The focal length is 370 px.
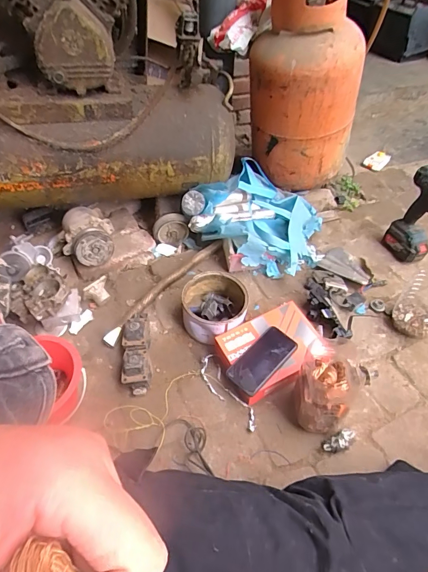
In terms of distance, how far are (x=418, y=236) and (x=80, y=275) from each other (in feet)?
2.993

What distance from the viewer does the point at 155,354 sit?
2.837ft

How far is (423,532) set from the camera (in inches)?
20.85

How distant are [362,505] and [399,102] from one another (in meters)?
1.700

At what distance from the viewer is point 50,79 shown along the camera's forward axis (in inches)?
29.67

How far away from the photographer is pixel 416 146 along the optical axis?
1.488m

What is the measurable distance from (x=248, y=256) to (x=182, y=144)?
0.330m

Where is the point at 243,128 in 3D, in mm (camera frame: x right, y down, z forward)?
(118, -632, 1482)

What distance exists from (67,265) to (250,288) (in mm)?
505

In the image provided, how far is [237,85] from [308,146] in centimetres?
46.8

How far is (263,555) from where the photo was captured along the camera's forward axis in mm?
430

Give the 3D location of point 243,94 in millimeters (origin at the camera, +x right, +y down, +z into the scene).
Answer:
(108, -714, 1371)

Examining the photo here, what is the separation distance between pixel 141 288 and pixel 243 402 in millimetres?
393

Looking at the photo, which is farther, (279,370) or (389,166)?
(389,166)

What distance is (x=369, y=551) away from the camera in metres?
0.494

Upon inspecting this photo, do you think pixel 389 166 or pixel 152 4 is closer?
pixel 152 4

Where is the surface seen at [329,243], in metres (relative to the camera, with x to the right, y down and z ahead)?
(0.337, -0.127, 1.101)

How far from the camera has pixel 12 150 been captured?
2.704 feet

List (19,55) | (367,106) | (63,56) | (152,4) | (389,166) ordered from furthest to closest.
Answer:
(367,106) → (389,166) → (152,4) → (19,55) → (63,56)

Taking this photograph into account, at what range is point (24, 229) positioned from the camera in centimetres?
111.2

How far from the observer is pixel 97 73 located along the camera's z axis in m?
0.773

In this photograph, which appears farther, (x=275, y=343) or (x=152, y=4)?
(x=152, y=4)

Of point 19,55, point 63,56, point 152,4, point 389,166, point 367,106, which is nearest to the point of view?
point 63,56
